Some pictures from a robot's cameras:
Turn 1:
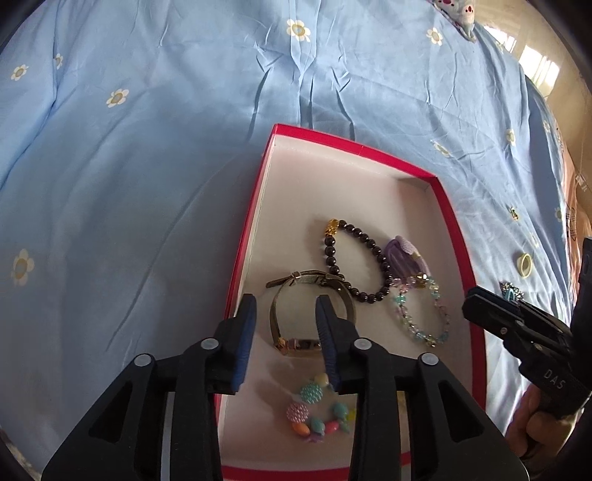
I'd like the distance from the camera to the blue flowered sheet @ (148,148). 211 mm
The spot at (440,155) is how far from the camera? 299 mm
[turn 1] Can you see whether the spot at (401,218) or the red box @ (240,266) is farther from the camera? The spot at (401,218)
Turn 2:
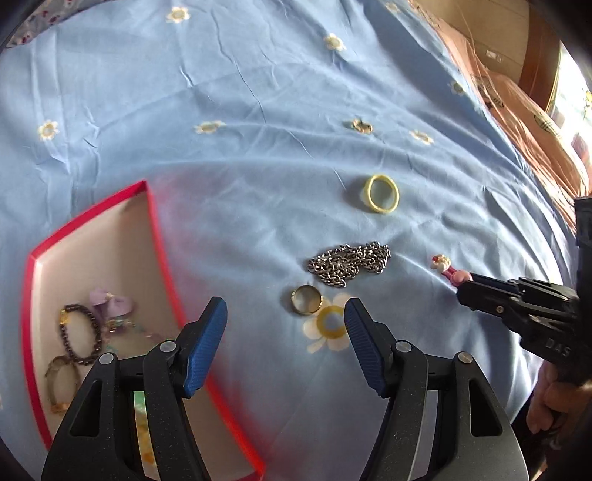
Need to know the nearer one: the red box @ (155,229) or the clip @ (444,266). The clip
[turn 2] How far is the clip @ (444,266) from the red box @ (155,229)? 252 mm
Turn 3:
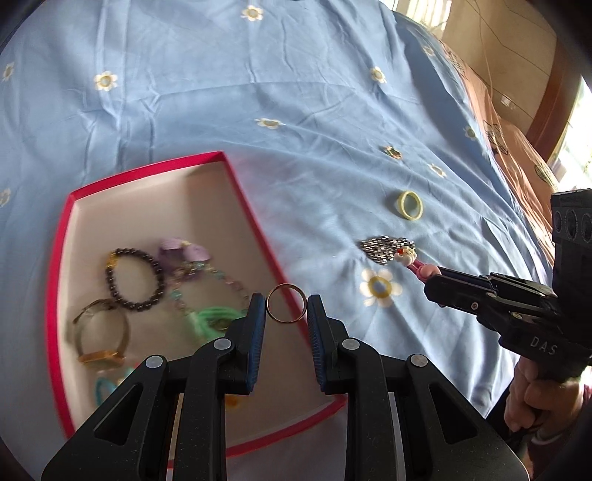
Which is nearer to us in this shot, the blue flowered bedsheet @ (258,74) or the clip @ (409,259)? The clip
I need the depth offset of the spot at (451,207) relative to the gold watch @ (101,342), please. 161 mm
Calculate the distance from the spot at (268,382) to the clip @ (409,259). 134 mm
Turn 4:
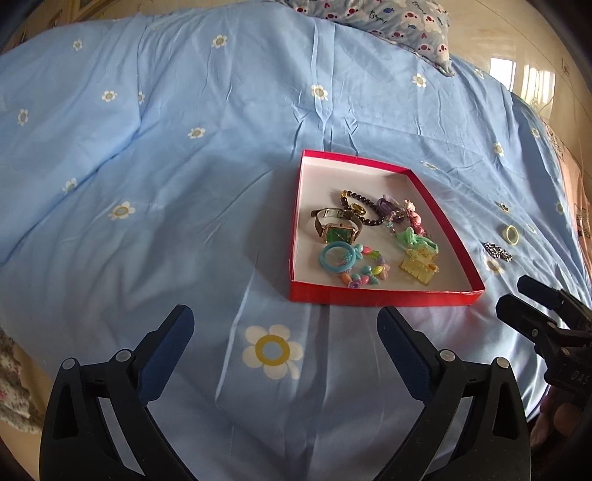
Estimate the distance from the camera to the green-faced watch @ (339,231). 239 mm
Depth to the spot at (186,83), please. 488 mm
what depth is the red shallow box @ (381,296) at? 177 mm
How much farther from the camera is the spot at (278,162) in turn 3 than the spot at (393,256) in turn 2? 93 mm
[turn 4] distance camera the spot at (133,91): 474 mm
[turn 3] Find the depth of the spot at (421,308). 190 mm
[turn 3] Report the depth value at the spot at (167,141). 284 mm
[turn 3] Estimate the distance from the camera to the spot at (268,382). 142 mm
